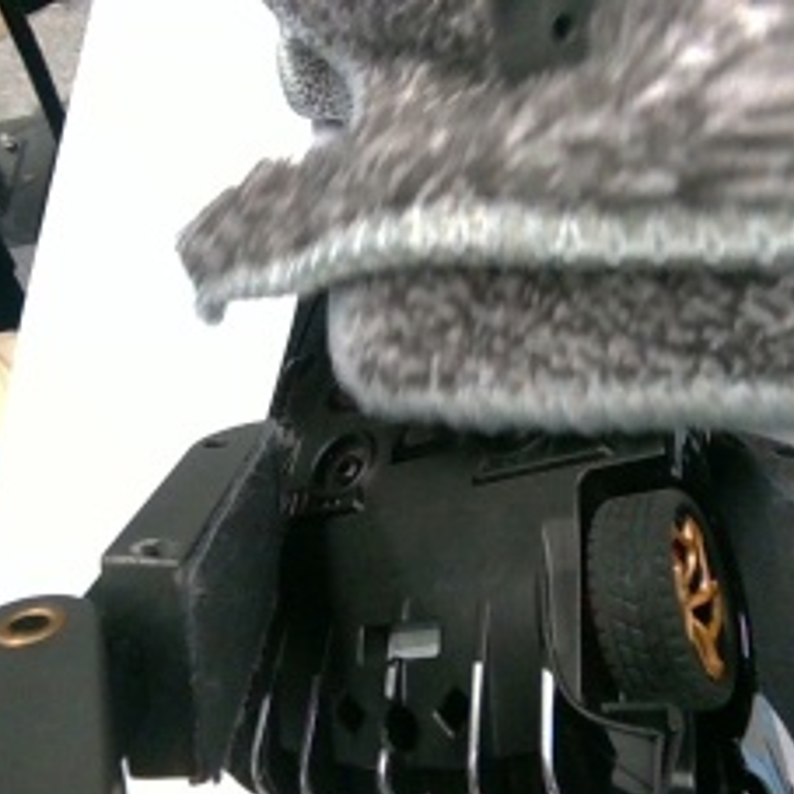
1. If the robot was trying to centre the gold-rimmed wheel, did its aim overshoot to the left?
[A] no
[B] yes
B
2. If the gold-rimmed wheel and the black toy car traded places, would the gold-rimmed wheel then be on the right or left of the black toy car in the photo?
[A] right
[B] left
B
